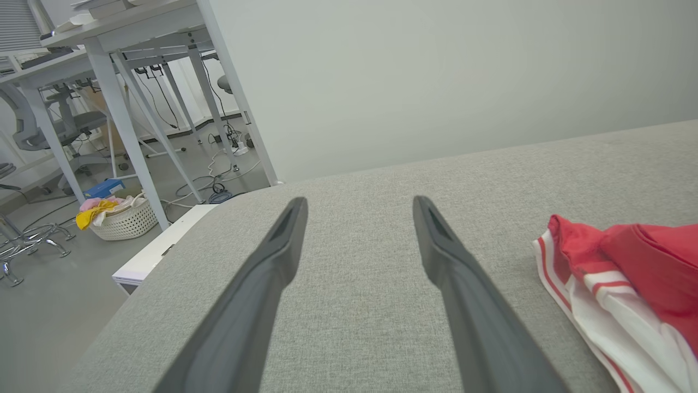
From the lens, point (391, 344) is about 20.3 cm away.
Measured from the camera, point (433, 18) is 54.0 cm away.
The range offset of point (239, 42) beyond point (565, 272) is 40.0 cm.
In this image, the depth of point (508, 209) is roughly 29.3 cm.
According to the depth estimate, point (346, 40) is 57.8 cm from the camera.
